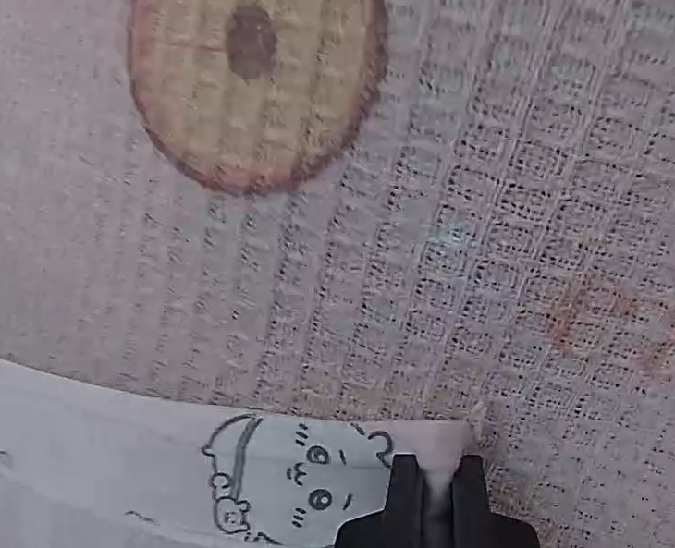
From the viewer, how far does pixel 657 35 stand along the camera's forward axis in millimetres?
78

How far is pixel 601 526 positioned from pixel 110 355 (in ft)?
0.386

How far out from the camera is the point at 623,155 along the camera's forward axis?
85 millimetres

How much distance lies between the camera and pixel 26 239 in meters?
0.140

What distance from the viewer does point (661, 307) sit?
0.285 feet

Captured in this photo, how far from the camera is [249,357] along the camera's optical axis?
11.7cm

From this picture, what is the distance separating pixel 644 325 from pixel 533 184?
0.032 metres

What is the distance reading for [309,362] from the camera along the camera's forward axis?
0.369ft

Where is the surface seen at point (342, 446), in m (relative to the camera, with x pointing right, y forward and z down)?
(0.001, 0.106, 0.033)

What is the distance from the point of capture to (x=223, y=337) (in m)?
0.120

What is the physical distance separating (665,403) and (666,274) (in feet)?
0.079

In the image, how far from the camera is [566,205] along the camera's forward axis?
9.0 cm

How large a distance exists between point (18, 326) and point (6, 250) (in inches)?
0.86

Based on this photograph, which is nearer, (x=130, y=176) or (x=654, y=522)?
(x=654, y=522)

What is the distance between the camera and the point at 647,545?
0.090 m

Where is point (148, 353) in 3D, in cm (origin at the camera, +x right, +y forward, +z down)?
(-4.5, 12.7, 1.8)

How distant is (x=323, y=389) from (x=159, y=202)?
0.182 ft

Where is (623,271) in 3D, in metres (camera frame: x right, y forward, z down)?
(0.049, 0.089, -0.001)

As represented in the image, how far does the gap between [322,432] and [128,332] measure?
0.055 m
